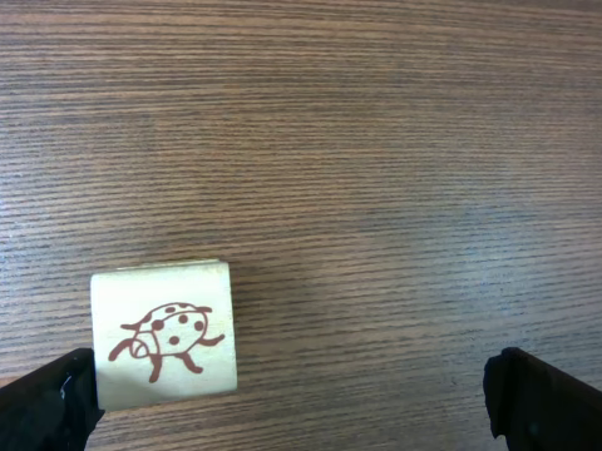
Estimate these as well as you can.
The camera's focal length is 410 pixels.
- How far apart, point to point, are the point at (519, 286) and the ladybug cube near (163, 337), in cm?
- 15.5 cm
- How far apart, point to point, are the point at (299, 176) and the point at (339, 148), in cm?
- 2.0 cm
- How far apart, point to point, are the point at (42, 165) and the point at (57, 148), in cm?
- 0.8 cm
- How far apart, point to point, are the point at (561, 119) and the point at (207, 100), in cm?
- 16.0 cm
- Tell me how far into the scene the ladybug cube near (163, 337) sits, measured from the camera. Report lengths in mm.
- 91 mm
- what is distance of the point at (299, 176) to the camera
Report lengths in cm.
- 16.1 cm
